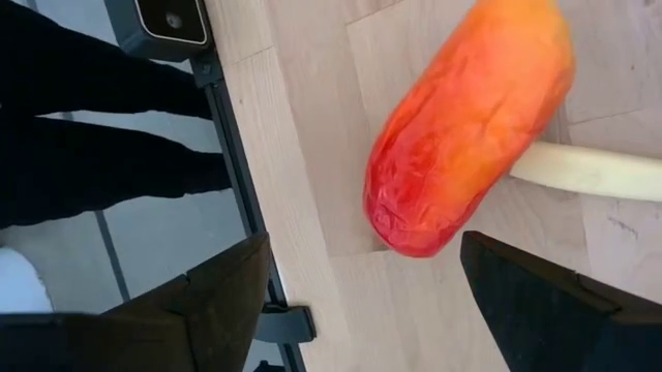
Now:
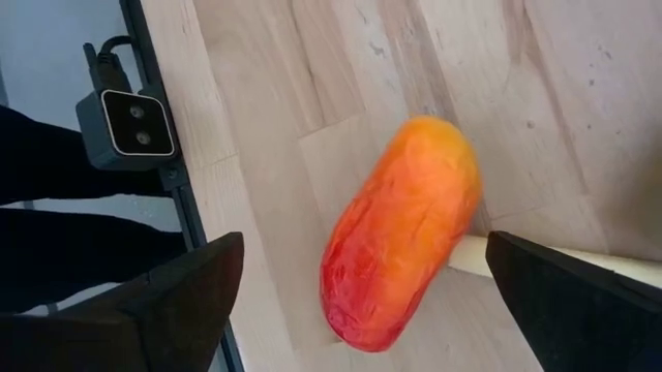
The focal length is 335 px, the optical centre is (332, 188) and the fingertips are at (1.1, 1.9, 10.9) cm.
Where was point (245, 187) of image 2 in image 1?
[284, 83]
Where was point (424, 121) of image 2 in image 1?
out of view
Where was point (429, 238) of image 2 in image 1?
[503, 130]
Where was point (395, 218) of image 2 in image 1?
[464, 106]
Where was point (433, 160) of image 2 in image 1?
[520, 34]
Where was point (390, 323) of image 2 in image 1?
[443, 226]
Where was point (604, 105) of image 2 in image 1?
out of view
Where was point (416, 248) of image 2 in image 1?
[485, 142]
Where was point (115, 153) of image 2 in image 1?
[144, 34]
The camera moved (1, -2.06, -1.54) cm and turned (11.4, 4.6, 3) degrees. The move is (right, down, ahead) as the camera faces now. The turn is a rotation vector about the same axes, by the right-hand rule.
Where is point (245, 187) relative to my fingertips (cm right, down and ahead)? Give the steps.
In image 1: (284, 83)
Lens distortion: small
Corrected for the turn = (284, 83) rotated by (-11.4, -4.6, -3) degrees = (255, 155)
Disparity in y = 155 - 187 = -32 px
Pixels from centre = 155 - 188 = -33 px
Depth = (focal length · move down - pixels from centre · move ahead) / disparity = (335 · (-2.06) - (-33) · (-1.54)) / (-32) = (-690.1 - 50.82) / (-32) = -740.92 / (-32) = 23.2 cm
Right of the camera = (x - centre x) · depth / focal length = (245 - 332) · 23.2 / 335 = -6.0 cm
Down from the camera = (y - centre y) · depth / focal length = (187 - 188) · 23.2 / 335 = -0.1 cm
Offset = (right, down, depth) - fingertips = (-6.0, -0.1, 23.2) - (1.1, 1.9, 10.9) = (-7.1, -2.0, 12.3) cm
Between the fingers? no
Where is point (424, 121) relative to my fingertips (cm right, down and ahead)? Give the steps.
In image 1: out of view, so can't triangulate
Estimated depth ≈ 15.8 cm
Right of the camera = (x - centre x) · depth / focal length = (424 - 332) · 15.8 / 335 = 4.3 cm
Down from the camera = (y - centre y) · depth / focal length = (121 - 188) · 15.8 / 335 = -3.2 cm
Offset = (right, down, depth) - fingertips = (4.3, -3.2, 15.8) - (1.1, 1.9, 10.9) = (3.2, -5.1, 4.9) cm
Between the fingers? no
